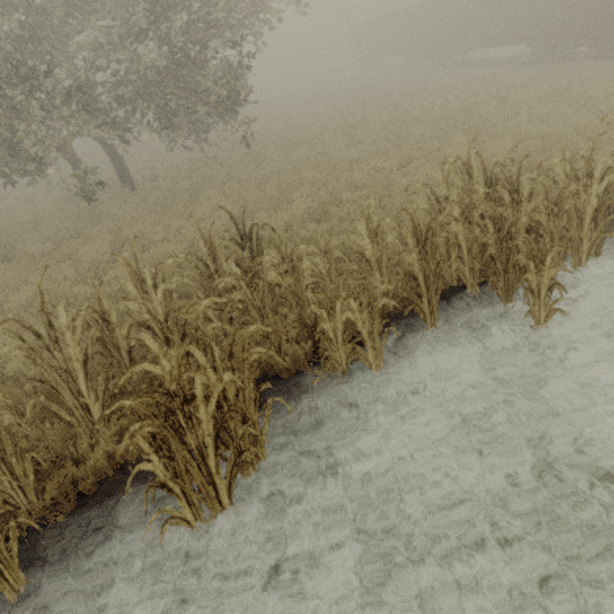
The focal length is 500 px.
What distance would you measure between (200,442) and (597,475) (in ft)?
11.5

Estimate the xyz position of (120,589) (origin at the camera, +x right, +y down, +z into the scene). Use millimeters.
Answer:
(-1493, 2304, 4851)

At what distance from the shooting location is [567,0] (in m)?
20.5

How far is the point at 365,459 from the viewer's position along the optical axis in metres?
5.27

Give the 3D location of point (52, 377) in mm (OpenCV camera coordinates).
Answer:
(-2628, 686, 5952)

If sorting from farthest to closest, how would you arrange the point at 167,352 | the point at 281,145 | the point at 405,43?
the point at 405,43 → the point at 281,145 → the point at 167,352

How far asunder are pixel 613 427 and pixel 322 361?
331 cm

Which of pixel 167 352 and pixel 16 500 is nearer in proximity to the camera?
pixel 16 500

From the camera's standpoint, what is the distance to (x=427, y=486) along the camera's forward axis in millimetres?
4838

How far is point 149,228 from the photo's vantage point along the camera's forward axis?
13.2m

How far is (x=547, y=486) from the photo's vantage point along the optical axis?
14.7ft

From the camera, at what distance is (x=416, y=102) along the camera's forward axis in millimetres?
23426

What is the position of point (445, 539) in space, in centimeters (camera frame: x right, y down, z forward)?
(120, 192, 439)

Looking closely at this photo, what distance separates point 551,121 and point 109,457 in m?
12.7

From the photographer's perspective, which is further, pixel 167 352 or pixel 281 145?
pixel 281 145

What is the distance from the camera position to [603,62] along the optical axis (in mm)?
18979

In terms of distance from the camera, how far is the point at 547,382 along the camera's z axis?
5.45 m

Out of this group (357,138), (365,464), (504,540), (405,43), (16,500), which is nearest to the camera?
(504,540)

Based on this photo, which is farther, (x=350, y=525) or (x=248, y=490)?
(x=248, y=490)

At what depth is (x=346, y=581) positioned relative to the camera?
4.35 metres

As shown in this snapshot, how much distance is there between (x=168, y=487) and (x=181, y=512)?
0.32 meters

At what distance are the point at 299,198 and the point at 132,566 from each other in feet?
27.3

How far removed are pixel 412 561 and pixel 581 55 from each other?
25.6m
